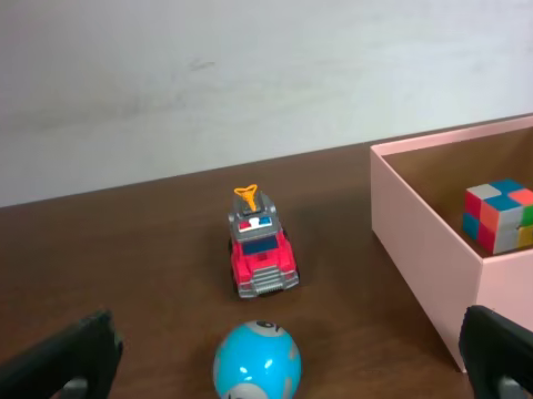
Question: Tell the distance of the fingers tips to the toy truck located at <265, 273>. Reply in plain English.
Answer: Measured from the fingertips, the toy truck is 23.5 centimeters away.

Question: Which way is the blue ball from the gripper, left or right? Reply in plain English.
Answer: For alignment with the blue ball, the direction of travel is left.

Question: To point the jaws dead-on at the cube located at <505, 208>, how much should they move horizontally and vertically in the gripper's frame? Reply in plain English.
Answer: In the gripper's own frame, pointing the fingers straight at the cube located at <505, 208> calls for a shift of 19.6 centimeters right and 8.0 centimeters down.

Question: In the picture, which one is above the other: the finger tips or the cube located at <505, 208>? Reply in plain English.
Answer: In the picture, the cube located at <505, 208> is above the finger tips.

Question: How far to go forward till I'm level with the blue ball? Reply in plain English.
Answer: The blue ball lies ahead of the gripper tips, along the gripper axis, by 8.8 centimeters.

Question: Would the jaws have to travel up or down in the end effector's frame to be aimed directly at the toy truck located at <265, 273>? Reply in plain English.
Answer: In gripper coordinates, pointing straight at the toy truck located at <265, 273> requires the gripper to move down.

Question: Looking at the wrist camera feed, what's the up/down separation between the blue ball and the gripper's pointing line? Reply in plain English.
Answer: The gripper-frame vertical offset from the gripper line to the blue ball comes out to 11.9 centimeters down.

